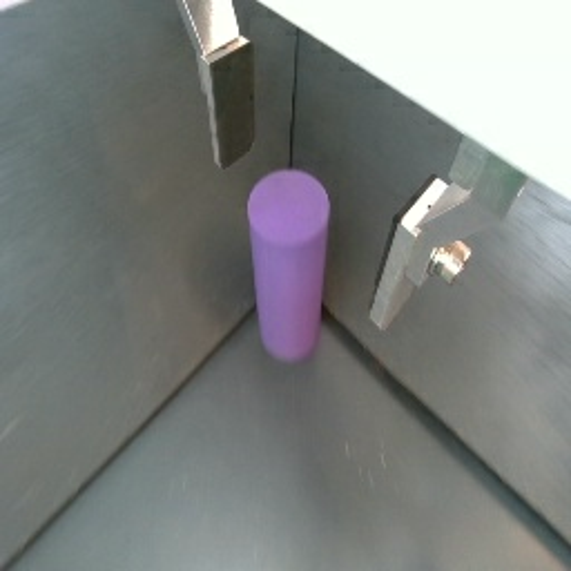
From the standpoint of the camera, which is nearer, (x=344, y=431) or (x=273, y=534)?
(x=273, y=534)

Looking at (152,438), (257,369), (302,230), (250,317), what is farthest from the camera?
(250,317)

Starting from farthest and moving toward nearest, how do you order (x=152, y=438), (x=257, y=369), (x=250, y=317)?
(x=250, y=317)
(x=257, y=369)
(x=152, y=438)

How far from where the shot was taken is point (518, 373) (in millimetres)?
217

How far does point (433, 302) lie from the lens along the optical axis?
24.3 cm

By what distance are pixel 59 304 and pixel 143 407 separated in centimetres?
7.6

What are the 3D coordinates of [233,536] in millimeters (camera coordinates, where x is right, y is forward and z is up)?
(-29, 220, -118)

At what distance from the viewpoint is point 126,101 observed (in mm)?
238

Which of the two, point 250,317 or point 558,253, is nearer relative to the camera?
point 558,253

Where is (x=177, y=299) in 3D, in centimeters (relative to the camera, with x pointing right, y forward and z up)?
(-7.5, 25.9, -0.7)

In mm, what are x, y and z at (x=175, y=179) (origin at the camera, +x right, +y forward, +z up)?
(-76, 256, 60)

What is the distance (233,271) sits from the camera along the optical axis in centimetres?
28.1

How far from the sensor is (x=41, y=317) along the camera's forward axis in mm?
216

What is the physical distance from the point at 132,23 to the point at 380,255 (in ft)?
0.71

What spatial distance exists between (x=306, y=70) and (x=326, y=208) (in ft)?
0.46

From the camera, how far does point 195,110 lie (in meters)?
0.26

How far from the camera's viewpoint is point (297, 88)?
1.003 ft

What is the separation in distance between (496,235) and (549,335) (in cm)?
5.5

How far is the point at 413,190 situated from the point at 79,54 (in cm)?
23.6

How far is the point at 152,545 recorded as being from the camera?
21.9 centimetres

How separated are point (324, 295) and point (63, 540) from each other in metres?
0.22

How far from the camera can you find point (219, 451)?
0.24 m
